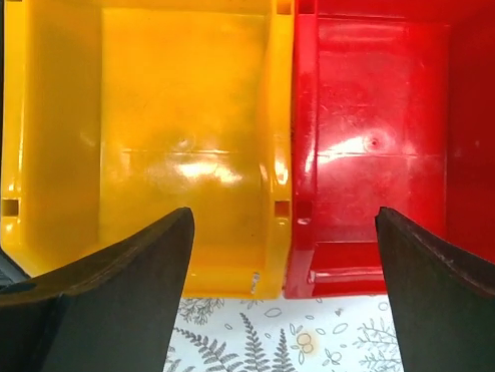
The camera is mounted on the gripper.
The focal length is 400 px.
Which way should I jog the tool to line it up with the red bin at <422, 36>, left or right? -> right
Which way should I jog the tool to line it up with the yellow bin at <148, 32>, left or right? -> left
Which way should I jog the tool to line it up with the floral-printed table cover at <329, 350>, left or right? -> right
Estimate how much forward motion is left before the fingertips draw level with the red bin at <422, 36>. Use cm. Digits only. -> 14.8
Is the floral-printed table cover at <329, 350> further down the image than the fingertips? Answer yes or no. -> Yes.
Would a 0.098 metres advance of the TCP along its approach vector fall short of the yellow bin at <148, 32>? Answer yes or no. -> Yes.
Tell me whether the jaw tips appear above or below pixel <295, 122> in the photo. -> Below.
